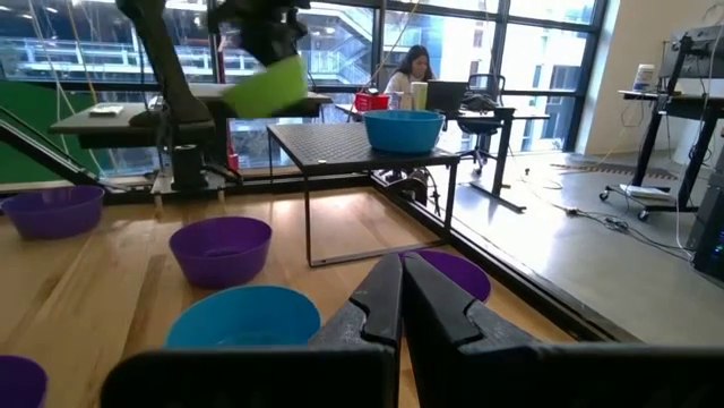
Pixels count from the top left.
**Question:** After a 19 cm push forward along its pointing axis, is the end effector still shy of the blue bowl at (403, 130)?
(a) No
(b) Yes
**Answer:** (b) Yes

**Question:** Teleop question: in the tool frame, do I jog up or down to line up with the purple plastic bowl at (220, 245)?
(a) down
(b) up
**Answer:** (a) down

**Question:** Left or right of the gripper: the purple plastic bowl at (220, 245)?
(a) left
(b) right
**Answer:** (a) left

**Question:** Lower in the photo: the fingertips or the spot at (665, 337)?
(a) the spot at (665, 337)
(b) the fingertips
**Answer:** (a) the spot at (665, 337)

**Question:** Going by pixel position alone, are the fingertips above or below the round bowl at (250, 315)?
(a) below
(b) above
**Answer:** (b) above

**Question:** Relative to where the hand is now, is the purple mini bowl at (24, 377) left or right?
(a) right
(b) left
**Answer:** (b) left

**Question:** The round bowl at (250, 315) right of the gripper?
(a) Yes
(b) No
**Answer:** (b) No

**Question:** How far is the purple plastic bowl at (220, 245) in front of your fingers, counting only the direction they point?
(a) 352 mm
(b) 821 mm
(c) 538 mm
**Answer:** (a) 352 mm

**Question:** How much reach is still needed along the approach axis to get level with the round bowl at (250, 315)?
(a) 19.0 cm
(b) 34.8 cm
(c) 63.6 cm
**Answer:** (a) 19.0 cm

